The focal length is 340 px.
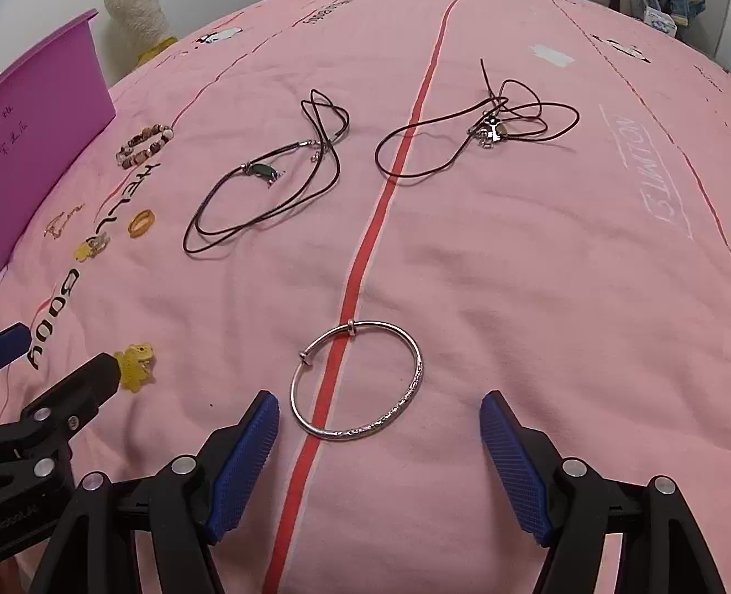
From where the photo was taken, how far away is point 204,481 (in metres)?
0.066

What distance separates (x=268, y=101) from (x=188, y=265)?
0.180m

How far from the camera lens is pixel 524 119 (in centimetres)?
20.5

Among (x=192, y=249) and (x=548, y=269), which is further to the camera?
(x=192, y=249)

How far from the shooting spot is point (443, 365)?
0.123 metres

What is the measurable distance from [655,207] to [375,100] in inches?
8.47

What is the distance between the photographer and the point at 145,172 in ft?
0.765

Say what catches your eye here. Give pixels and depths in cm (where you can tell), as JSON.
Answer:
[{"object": "silver pendant", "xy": [488, 125], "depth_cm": 19.7}, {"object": "cream plush toy", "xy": [138, 7]}, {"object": "green pendant", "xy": [267, 173], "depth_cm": 19.4}, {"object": "silver bangle", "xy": [358, 383]}]

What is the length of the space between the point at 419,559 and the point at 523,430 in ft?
0.187

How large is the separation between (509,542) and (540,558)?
1.5 centimetres

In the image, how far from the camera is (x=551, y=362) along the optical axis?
11.7 centimetres

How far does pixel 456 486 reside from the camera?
0.326ft

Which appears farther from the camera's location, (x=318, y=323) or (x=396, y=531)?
(x=318, y=323)

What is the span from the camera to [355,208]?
0.170 m

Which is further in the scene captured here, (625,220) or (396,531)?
(625,220)

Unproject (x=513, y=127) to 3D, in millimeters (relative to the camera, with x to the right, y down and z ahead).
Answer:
(101, -120, 200)

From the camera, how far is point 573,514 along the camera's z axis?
4.8 cm

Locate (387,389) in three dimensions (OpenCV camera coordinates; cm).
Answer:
(0.8, 3.4, 12.1)
